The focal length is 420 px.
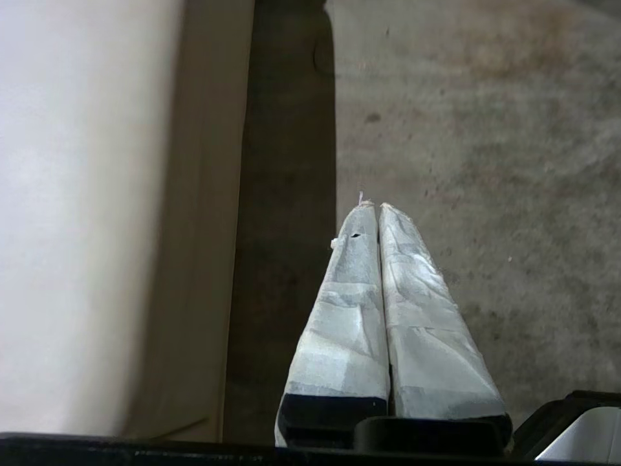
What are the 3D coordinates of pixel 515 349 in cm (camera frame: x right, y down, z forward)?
(31.4, 17.9, 61.8)

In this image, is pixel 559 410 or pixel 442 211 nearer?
pixel 559 410

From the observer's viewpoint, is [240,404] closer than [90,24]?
No

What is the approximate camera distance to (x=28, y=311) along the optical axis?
0.249 meters

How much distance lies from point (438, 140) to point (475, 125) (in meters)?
0.073

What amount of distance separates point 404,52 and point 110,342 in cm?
74.4

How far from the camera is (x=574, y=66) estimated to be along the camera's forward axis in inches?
29.80

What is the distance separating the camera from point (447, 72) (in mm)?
775

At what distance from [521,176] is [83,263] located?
2.218 ft

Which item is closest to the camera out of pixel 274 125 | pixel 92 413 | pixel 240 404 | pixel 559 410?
pixel 92 413

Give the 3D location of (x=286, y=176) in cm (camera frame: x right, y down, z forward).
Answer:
(-4.0, -9.8, 73.5)

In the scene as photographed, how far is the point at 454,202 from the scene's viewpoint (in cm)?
69.6

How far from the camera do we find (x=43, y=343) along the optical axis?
244mm

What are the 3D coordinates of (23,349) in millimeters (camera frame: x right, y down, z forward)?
(-161, 65, 243)

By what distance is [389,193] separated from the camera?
711 mm

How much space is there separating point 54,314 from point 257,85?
638 millimetres

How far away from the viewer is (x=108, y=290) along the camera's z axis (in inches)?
10.17

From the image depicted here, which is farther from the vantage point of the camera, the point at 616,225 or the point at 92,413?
the point at 616,225

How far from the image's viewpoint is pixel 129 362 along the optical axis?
0.254 m

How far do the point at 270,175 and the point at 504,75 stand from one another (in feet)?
1.560

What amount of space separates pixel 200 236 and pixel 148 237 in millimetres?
98

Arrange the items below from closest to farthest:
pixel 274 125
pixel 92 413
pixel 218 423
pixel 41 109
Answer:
pixel 92 413 → pixel 41 109 → pixel 218 423 → pixel 274 125

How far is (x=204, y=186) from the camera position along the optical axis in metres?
0.392
